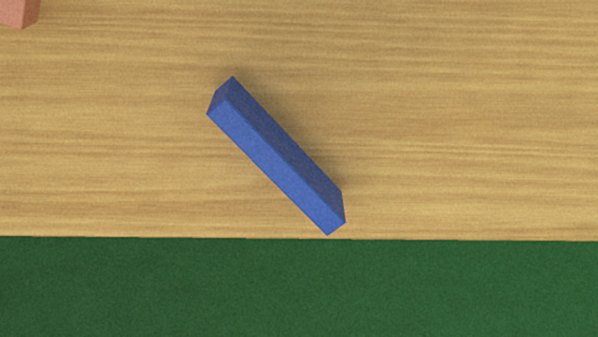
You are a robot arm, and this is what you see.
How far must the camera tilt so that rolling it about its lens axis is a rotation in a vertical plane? Approx. 64 deg.
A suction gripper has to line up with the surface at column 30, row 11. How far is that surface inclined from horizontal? Approx. 90 deg.
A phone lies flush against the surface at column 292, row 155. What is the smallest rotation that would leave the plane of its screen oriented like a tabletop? Approx. 90 deg.
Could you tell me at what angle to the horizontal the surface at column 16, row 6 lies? Approx. 0 deg.
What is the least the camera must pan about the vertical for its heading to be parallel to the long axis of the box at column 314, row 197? Approx. 40 deg.
